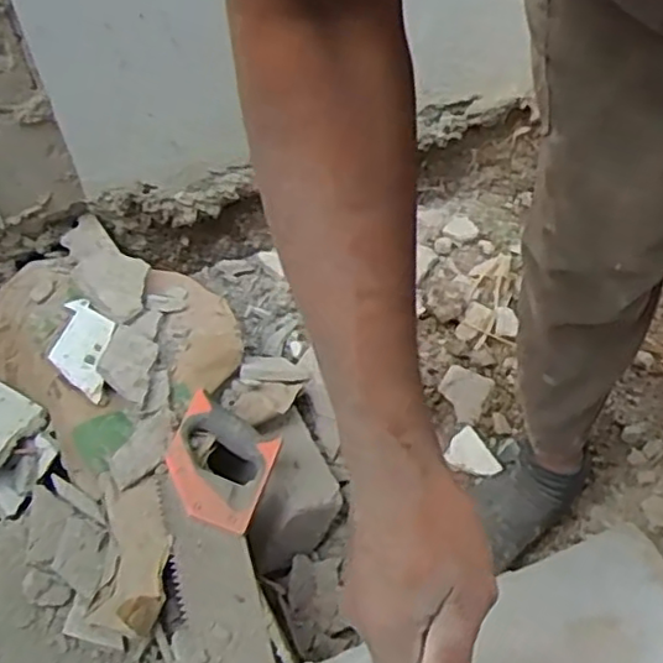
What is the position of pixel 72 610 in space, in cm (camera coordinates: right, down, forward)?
(-28.2, 30.3, 80.6)

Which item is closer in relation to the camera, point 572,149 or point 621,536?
point 572,149

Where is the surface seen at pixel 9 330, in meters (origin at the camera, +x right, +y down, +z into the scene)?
(-0.421, -0.001, 0.966)

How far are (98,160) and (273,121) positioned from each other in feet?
2.018

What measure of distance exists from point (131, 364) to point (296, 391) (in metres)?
0.220

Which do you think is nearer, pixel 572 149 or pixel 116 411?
pixel 572 149

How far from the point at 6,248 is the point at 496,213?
0.714 meters

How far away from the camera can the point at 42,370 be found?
909mm

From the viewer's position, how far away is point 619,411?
3.271 feet

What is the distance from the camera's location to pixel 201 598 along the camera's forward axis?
71.6 cm

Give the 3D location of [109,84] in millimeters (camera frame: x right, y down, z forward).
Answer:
(-246, -274, 826)

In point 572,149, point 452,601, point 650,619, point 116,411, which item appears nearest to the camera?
point 452,601

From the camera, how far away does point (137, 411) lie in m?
0.843

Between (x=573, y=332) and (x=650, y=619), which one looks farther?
(x=650, y=619)

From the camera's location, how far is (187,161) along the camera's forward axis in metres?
0.952

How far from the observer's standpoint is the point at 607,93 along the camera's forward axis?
0.507 metres

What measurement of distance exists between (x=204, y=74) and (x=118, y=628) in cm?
62.4

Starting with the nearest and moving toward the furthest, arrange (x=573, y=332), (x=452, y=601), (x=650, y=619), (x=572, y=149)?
(x=452, y=601)
(x=572, y=149)
(x=573, y=332)
(x=650, y=619)

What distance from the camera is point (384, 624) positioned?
35.4 centimetres

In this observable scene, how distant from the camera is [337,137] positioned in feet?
1.126

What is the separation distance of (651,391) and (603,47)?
63.0 centimetres

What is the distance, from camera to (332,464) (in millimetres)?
930

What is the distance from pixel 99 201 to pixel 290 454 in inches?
15.92
